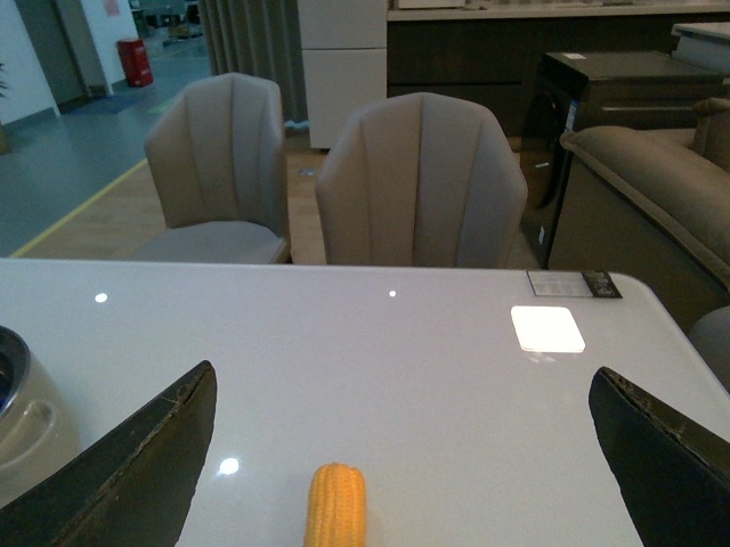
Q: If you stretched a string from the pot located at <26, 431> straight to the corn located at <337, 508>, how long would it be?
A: 26.6 centimeters
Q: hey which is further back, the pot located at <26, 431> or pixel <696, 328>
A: Pixel <696, 328>
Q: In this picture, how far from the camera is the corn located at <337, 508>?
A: 35.2 centimeters
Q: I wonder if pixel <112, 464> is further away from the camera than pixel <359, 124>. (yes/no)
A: No
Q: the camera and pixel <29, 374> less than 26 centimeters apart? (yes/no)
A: No
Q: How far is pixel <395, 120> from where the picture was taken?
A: 101.6 centimeters
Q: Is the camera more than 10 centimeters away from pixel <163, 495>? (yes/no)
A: No
